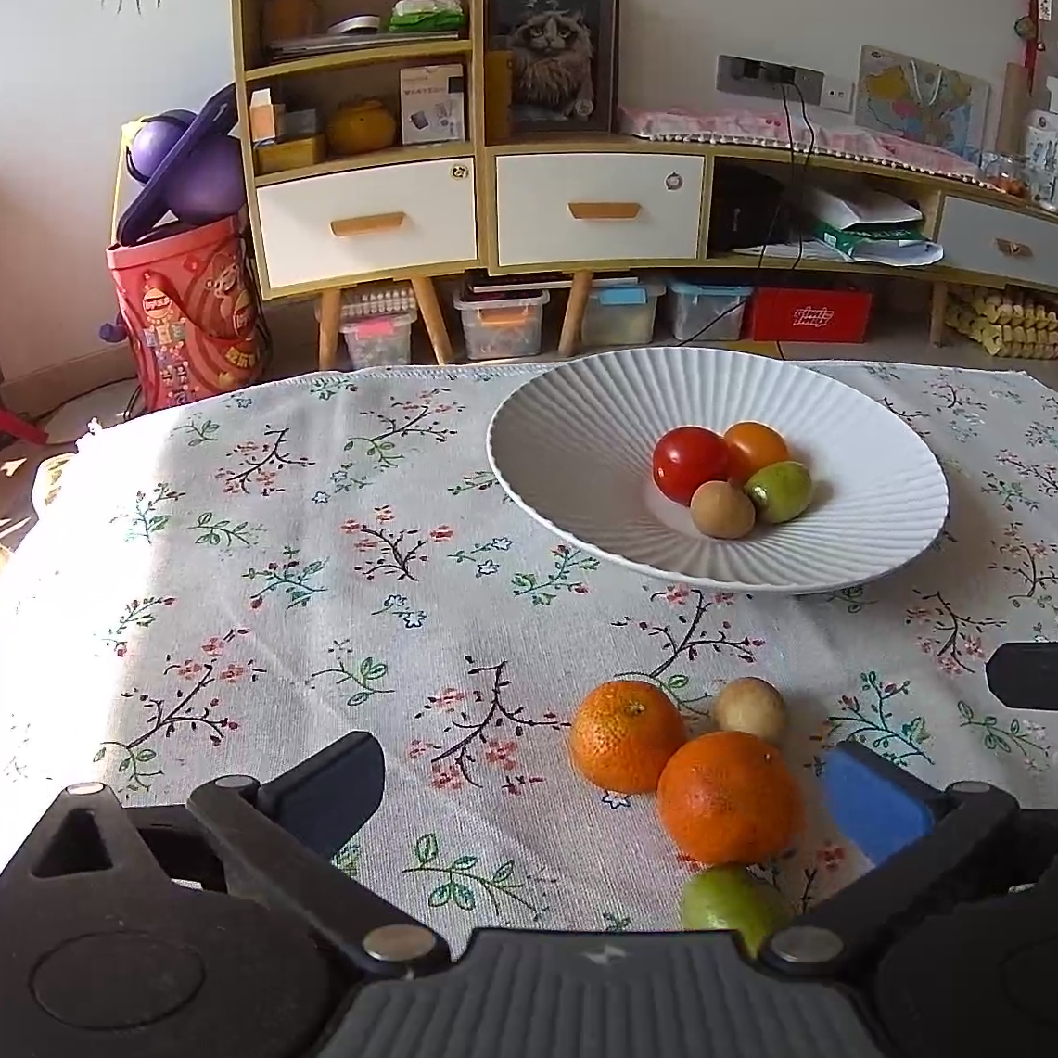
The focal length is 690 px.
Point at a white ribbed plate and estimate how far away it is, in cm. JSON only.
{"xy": [590, 432], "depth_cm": 34.0}
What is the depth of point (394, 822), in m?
0.20
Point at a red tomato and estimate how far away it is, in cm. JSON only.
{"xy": [689, 465], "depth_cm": 30.5}
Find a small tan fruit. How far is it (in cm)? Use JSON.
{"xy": [749, 710], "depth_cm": 21.7}
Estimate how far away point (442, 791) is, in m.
0.21
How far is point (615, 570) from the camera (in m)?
0.29
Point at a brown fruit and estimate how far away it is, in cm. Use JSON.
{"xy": [721, 508], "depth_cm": 29.4}
